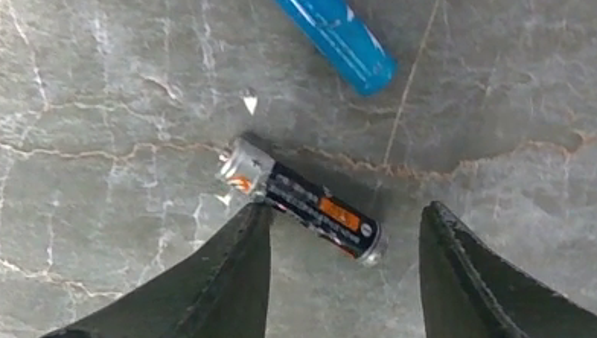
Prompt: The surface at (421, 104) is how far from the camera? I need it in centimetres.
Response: around 14.4 cm

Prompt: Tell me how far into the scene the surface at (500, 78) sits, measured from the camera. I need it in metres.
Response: around 0.142 m

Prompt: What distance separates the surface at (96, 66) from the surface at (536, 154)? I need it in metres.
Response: around 0.100 m

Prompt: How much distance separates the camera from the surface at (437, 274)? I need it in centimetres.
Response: around 11.4 cm

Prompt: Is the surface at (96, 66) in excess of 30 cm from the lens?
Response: no

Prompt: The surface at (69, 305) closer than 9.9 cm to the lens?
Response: no

